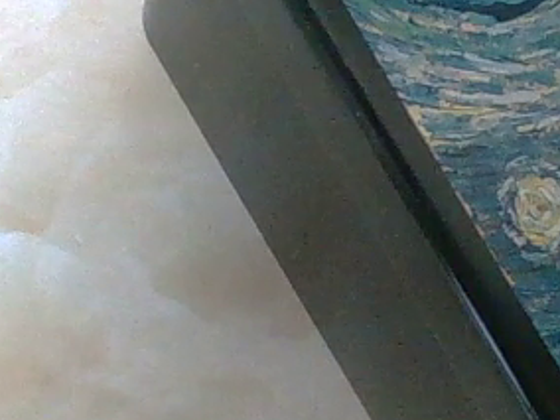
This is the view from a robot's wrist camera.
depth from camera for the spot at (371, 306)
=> about 123 mm
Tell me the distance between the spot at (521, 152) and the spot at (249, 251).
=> about 87 mm
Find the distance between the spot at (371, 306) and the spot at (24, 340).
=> about 73 mm
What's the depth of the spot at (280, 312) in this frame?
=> about 168 mm
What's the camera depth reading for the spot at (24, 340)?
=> about 157 mm
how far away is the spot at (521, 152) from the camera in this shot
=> about 90 mm
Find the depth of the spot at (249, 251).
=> about 169 mm
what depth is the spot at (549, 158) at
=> about 91 mm
